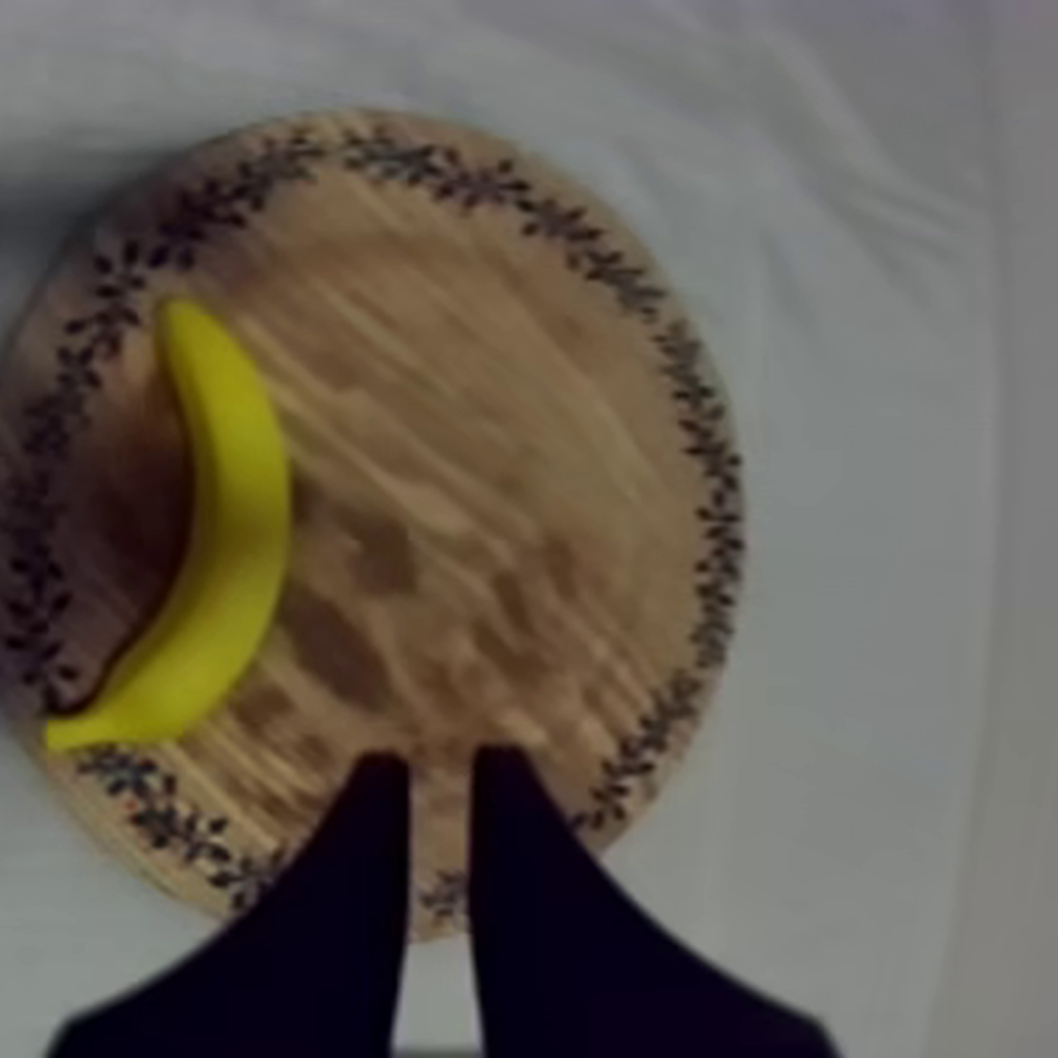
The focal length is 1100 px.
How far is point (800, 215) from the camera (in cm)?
47.6
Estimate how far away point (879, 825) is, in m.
0.523
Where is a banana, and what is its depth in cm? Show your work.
Pixel: (212, 536)
Edges: (139, 744), (247, 354)
Span in pixels = √((247 − 139)² + (744 − 354)²) = 405 px
Physical span ≈ 12.5 cm
Depth = focal length × physical span / span in pixels = 1100 × 12.5 / 405 = 34.0 cm
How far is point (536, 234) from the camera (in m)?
0.403
